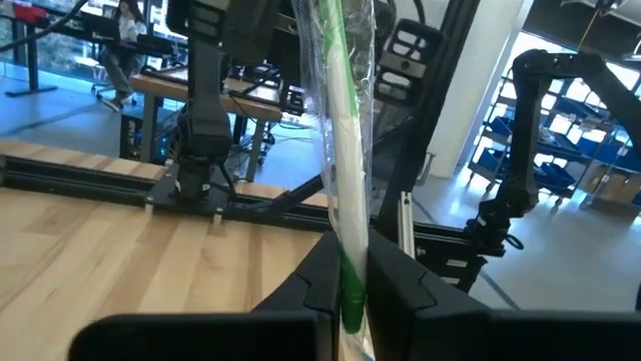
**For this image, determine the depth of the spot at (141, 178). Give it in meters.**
Close to 0.571m.

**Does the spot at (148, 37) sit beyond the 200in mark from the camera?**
No.

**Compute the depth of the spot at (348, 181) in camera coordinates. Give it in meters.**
Somewhere near 0.090m.

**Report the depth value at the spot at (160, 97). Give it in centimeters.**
163.6cm, roughly.

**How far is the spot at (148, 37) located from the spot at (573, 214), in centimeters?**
Just about 554.3cm.

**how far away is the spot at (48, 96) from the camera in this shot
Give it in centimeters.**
354.7cm, roughly.

